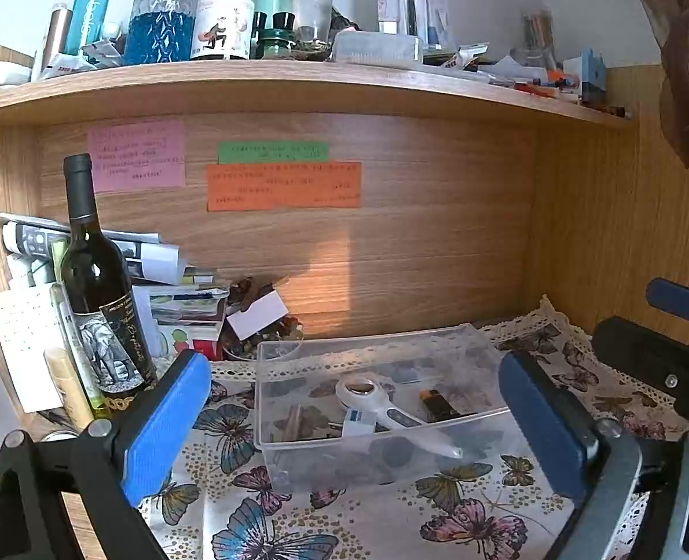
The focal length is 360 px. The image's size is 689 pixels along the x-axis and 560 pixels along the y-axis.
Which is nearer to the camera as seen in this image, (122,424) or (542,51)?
(122,424)

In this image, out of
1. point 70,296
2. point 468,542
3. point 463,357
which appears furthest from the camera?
point 463,357

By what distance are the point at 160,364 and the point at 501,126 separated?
579mm

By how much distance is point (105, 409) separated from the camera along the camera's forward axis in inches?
12.50

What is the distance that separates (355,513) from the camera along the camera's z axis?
0.821ft

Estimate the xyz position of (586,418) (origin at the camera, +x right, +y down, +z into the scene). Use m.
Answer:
(0.058, 0.035, 0.067)

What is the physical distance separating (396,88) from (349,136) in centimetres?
20.5

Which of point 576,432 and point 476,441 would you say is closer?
point 576,432

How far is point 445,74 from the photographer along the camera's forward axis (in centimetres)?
24.1

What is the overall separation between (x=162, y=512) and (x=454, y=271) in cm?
51.5

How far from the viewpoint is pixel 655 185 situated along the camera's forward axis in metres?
0.302

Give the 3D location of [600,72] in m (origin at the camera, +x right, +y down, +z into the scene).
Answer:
(0.350, -0.276, 0.328)

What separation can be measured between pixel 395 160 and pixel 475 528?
17.63 inches

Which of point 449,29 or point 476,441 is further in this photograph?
point 449,29

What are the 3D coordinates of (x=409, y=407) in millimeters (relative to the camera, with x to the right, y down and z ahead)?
(72, 146, 382)

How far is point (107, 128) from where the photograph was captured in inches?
13.81

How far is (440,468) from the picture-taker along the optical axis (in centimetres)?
29.1

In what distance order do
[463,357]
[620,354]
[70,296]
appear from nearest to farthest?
[620,354]
[70,296]
[463,357]

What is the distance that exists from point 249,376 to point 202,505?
0.580 ft

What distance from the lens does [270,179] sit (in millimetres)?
439

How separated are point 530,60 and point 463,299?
0.397 metres

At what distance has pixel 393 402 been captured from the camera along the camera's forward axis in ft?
1.287

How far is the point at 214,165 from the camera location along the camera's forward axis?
0.413 metres
